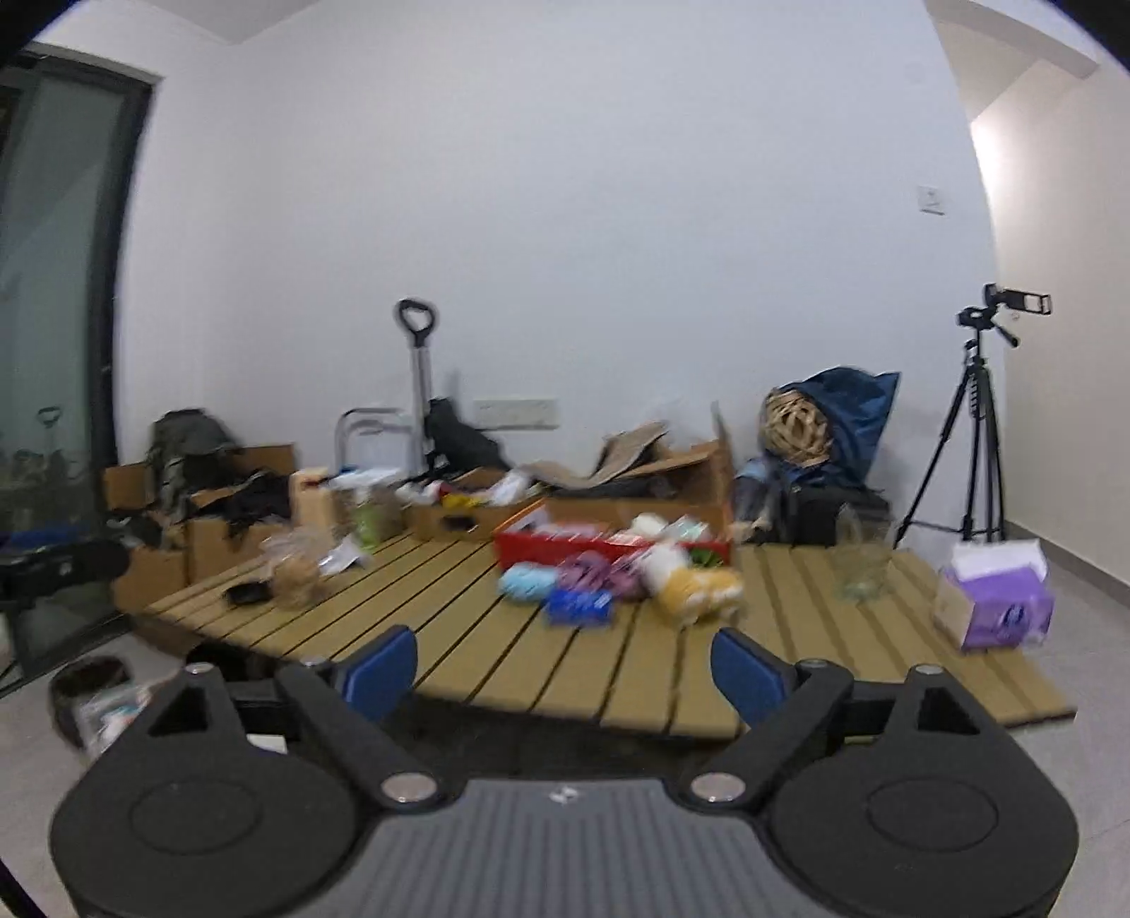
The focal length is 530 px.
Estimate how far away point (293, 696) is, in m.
0.075
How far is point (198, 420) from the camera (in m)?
1.570
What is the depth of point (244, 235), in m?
1.572
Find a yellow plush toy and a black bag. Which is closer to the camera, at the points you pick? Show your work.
Yellow plush toy: at (692, 594), depth ≈ 55.9 cm
Black bag: at (821, 505), depth ≈ 99.6 cm
Depths: 55.9 < 99.6
Closer: yellow plush toy
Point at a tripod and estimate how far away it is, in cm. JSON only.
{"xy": [974, 383], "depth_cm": 93.9}
